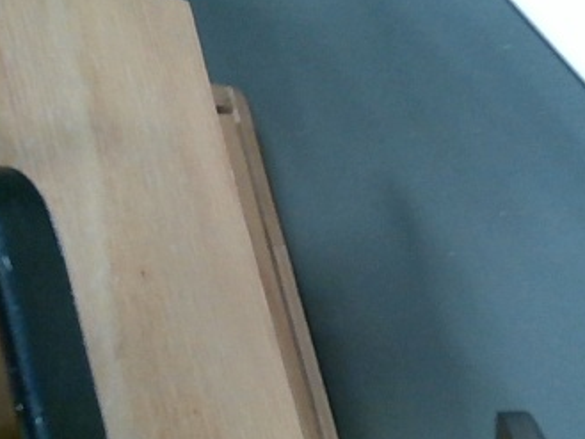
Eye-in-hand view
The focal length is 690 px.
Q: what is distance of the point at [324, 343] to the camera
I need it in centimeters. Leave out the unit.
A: 41.6
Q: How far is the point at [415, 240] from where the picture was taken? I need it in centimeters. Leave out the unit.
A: 37.5
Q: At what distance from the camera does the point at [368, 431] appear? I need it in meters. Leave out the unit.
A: 0.406
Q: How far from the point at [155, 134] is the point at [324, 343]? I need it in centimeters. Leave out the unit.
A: 22.8
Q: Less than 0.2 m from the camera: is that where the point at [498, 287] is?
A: no
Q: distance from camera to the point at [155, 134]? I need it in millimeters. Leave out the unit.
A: 223
